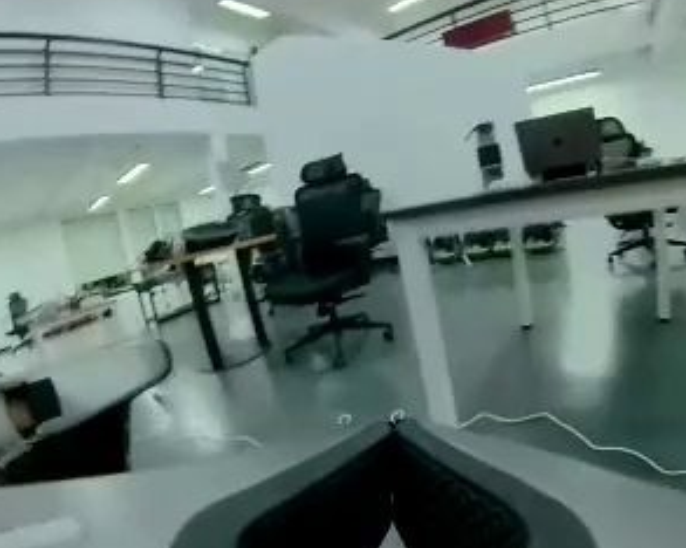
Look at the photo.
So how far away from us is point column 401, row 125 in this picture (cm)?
374.3 cm
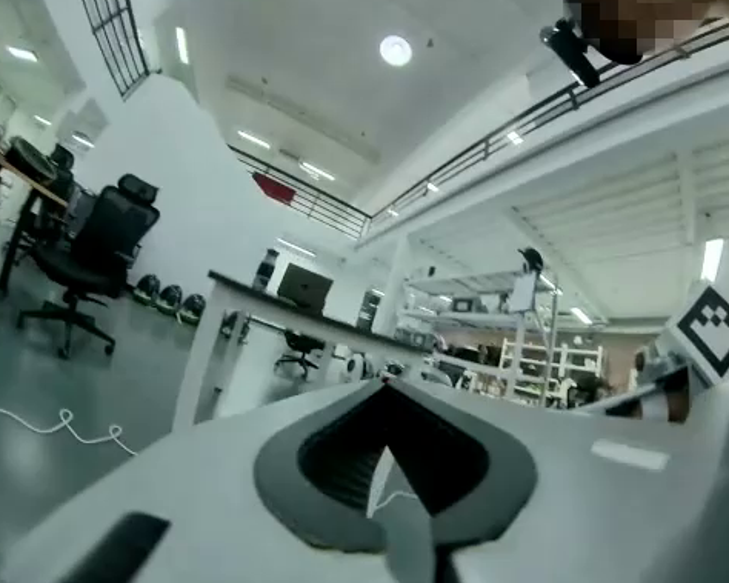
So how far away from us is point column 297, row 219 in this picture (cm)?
459.4 cm
